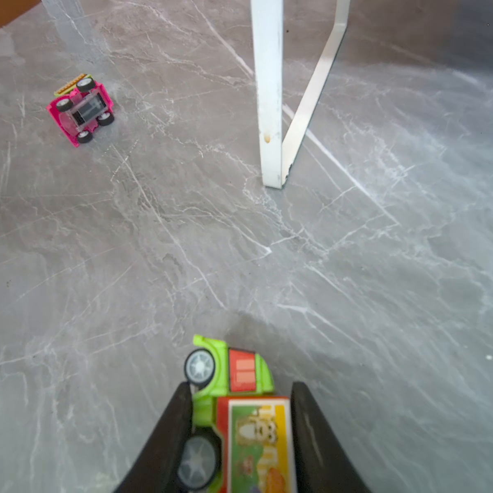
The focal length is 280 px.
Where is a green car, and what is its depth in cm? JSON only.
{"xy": [226, 370], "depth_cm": 9.1}
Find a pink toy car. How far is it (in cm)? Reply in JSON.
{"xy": [81, 108], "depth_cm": 20.6}
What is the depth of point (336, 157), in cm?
17.8
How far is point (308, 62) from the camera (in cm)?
24.0
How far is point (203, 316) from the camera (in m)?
0.133
